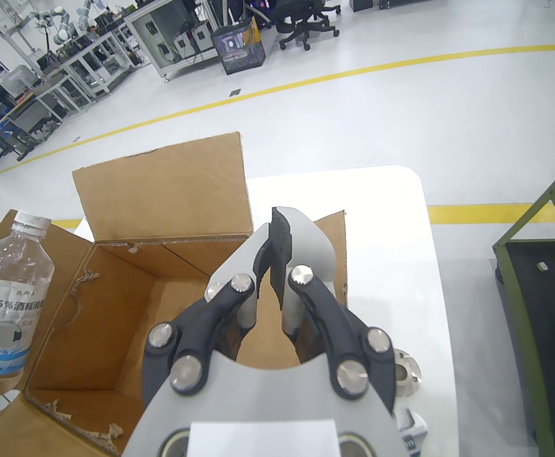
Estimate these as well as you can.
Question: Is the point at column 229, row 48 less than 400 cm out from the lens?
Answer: yes

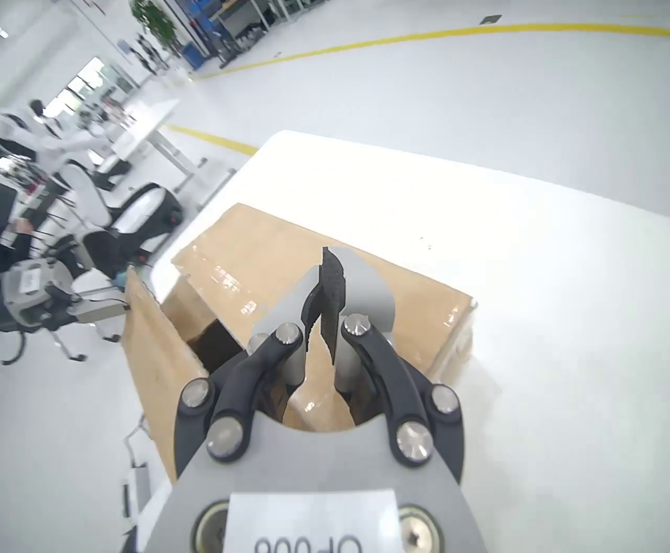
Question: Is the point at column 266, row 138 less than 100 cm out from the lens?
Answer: no

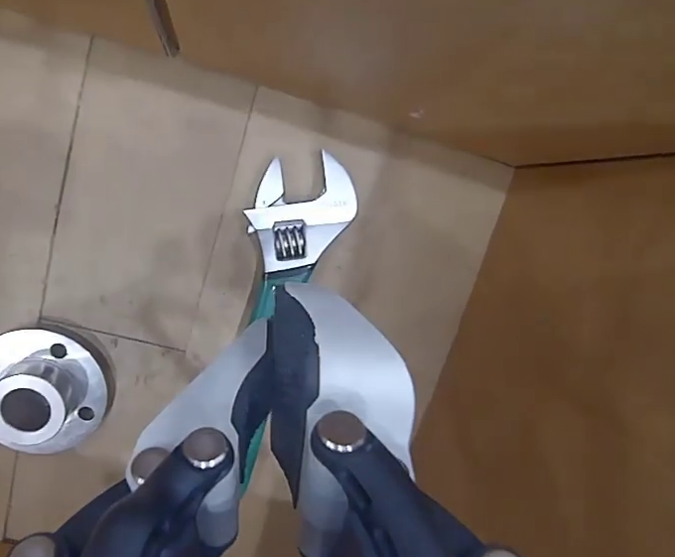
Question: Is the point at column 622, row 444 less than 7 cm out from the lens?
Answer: no

